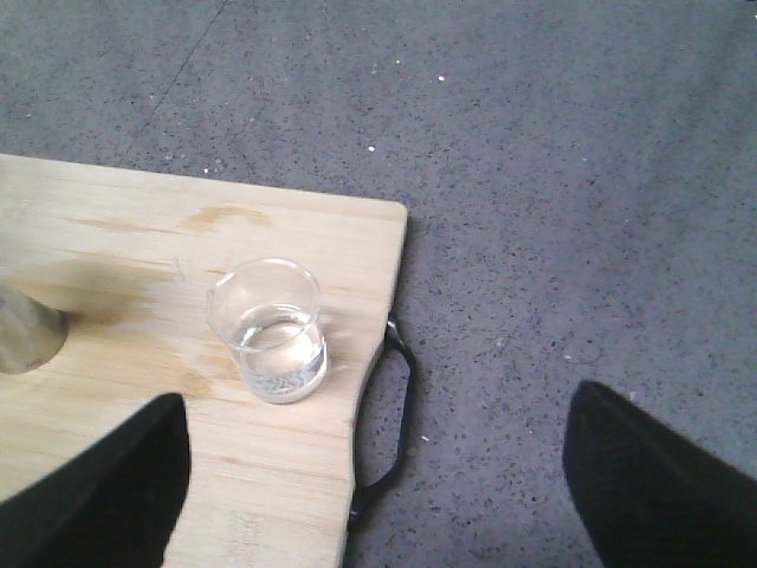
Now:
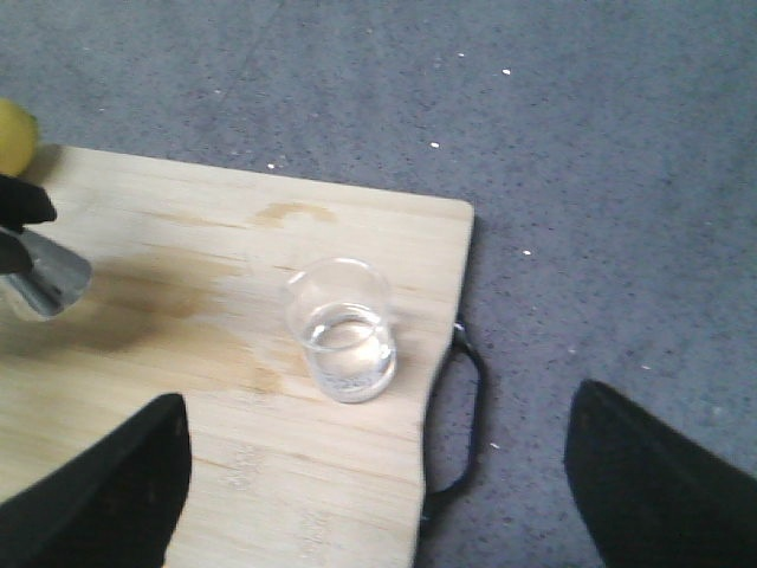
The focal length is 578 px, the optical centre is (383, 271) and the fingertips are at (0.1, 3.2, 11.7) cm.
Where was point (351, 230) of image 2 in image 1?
[285, 232]
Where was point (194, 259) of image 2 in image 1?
[122, 265]
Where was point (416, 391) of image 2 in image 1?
[349, 388]
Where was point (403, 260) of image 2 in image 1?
[337, 261]
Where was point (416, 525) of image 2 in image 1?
[346, 521]
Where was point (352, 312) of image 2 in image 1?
[285, 313]
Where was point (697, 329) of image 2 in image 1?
[616, 319]
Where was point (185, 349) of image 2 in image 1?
[111, 357]
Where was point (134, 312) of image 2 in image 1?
[58, 322]
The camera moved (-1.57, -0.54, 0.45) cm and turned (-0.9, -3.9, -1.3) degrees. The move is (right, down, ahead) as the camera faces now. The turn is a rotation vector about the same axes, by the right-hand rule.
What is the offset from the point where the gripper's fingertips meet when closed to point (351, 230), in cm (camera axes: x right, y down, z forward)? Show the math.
In image 1: (285, 232)
Lens distortion: small
With the camera's turn undone = (285, 232) rotated by (0.9, 3.9, 1.3) degrees = (326, 222)
Disparity in x = 326 - 351 = -25 px
Pixels from centre = 326 - 383 = -57 px
Depth = (focal length * move right - pixels from centre * move ahead) / disparity = (578 * (-1.57) - (-57) * 0.45) / (-25) = (-907.46 - (-25.65)) / (-25) = -881.81 / (-25) = 35.3 cm
Right of the camera = (x - centre x) * depth / focal length = (351 - 383) * 35.3 / 578 = -2.0 cm
Down from the camera = (y - centre y) * depth / focal length = (230 - 271) * 35.3 / 578 = -2.5 cm
From the fingertips = (right, down, depth) - fingertips = (-2.0, -2.5, 35.3) - (0.1, 3.2, 11.7) = (-2.1, -5.7, 23.6) cm
Would the fingertips close on that exact spot? no
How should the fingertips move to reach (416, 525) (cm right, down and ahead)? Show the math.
In image 1: (346, 521)
Lens distortion: small
With the camera's turn undone = (346, 521) rotated by (0.9, 3.9, 1.3) degrees = (380, 509)
Disparity in x = 380 - 416 = -36 px
Pixels from centre = 380 - 383 = -3 px
Depth = (focal length * move right - pixels from centre * move ahead) / disparity = (578 * (-1.57) - (-3) * 0.45) / (-36) = (-907.46 - (-1.35)) / (-36) = -906.11 / (-36) = 25.2 cm
Right of the camera = (x - centre x) * depth / focal length = (416 - 383) * 25.2 / 578 = 1.4 cm
Down from the camera = (y - centre y) * depth / focal length = (525 - 271) * 25.2 / 578 = 11.1 cm
From the fingertips = (right, down, depth) - fingertips = (1.4, 11.1, 25.2) - (0.1, 3.2, 11.7) = (1.3, 7.9, 13.5) cm
Would the fingertips close on that exact spot? no
